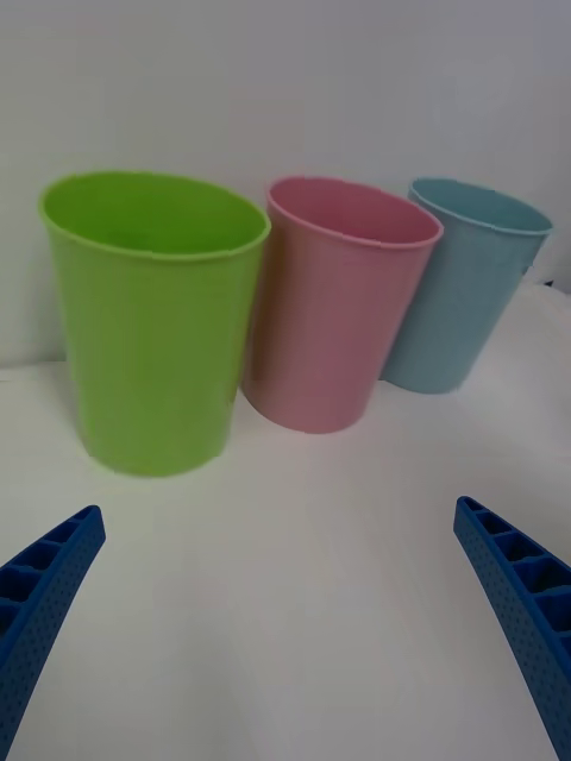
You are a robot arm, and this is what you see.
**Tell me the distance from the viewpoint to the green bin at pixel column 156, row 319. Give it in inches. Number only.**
12.6

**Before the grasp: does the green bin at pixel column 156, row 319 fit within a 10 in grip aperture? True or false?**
true

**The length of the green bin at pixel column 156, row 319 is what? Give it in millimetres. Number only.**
262

